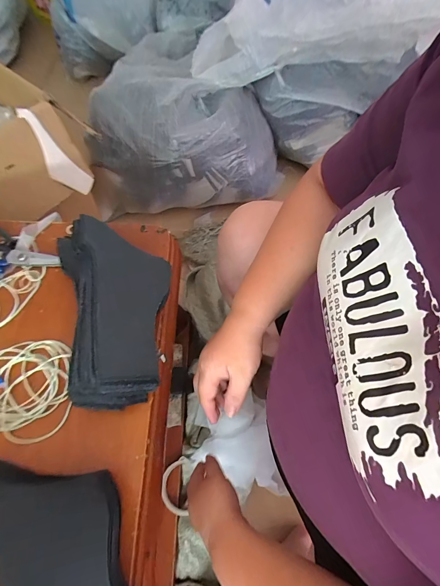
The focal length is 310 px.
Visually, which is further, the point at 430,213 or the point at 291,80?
the point at 291,80

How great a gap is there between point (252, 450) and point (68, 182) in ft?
2.159

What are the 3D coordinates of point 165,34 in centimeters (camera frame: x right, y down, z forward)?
(-19.2, -90.4, 108.2)

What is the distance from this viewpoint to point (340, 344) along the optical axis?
0.224 metres

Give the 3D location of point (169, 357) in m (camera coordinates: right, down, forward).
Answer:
(-0.066, 0.085, 0.403)

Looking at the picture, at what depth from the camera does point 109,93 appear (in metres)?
0.789

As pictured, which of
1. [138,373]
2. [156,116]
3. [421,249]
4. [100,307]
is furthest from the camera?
[156,116]

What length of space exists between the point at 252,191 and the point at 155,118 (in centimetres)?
32.0

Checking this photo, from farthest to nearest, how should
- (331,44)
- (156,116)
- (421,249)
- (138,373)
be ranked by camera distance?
(156,116)
(331,44)
(138,373)
(421,249)

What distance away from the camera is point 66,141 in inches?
25.06

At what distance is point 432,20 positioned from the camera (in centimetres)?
53.1

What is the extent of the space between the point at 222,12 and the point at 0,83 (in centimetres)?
79.3

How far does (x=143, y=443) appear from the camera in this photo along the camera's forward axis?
328 millimetres

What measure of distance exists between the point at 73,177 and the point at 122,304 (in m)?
0.459

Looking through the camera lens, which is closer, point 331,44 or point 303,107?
point 331,44

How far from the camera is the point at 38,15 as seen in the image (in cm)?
174.2

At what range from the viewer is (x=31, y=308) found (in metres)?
0.399

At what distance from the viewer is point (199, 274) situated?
78.4 cm

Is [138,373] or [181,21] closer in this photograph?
[138,373]

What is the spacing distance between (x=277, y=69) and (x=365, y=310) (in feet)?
2.494

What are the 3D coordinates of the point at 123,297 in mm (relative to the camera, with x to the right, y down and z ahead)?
(-112, 5, 361)

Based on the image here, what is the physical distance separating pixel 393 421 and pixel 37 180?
704 millimetres

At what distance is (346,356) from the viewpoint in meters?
0.216
